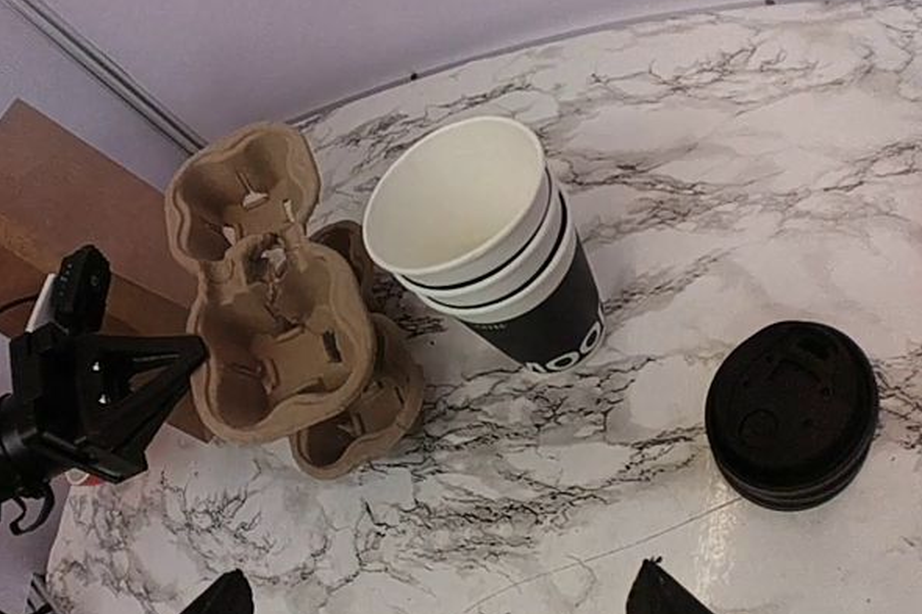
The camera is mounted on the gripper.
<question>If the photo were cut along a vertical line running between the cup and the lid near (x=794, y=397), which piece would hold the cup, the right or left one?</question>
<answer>Left</answer>
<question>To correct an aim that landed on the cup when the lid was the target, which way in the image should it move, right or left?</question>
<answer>Right</answer>
